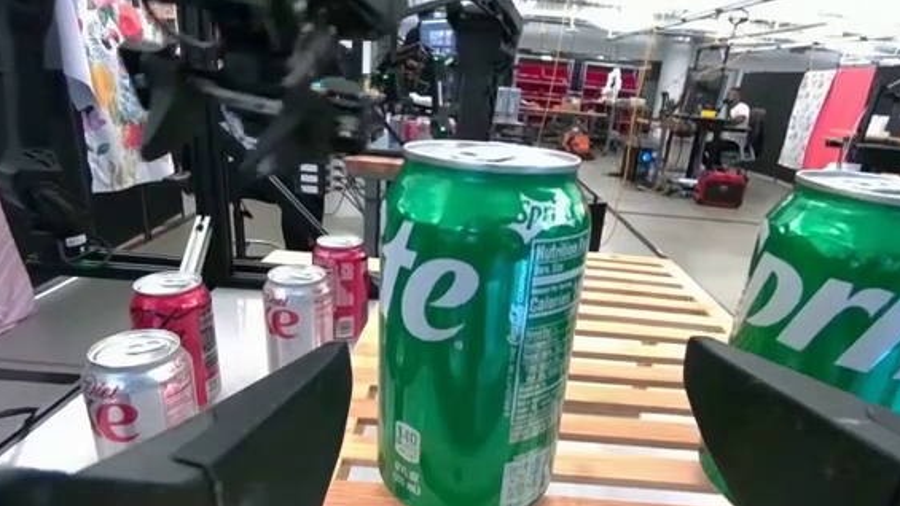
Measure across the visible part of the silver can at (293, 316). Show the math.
Actual span ~ 6.1 cm
Edges: (266, 319), (331, 314)
Span in the image = sqrt((331 - 266)**2 + (319 - 314)**2) = 65 px
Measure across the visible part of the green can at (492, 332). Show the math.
Actual span ~ 6.0 cm
Edges: (381, 328), (572, 336)
Span in the image = sqrt((572 - 381)**2 + (336 - 328)**2) = 191 px
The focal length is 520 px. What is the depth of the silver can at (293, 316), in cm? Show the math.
Depth = focal length * actual span / span in the image = 520 * 6.1 / 65 = 48.8 cm
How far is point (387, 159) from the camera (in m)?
2.092
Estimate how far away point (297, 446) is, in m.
0.079
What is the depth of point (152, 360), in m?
0.351
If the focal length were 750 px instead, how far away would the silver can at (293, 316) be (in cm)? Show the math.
Depth = focal length * actual span / span in the image = 750 * 6.1 / 65 = 70.4 cm
